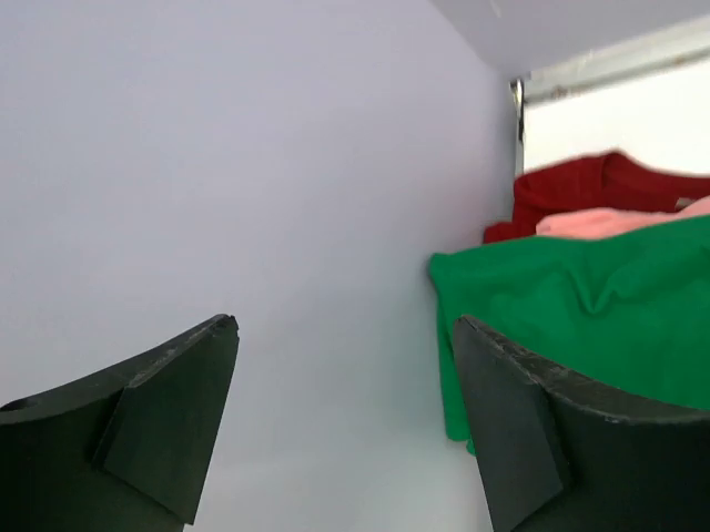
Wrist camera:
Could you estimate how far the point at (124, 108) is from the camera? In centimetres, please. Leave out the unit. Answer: 18.7
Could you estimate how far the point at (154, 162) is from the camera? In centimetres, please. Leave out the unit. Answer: 19.7
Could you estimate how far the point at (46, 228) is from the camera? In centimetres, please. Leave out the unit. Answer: 16.6
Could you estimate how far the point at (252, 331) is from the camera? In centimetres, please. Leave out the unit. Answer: 23.8
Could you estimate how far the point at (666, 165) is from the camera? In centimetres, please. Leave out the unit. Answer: 37.2
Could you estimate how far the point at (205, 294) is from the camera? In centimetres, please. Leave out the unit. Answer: 21.6
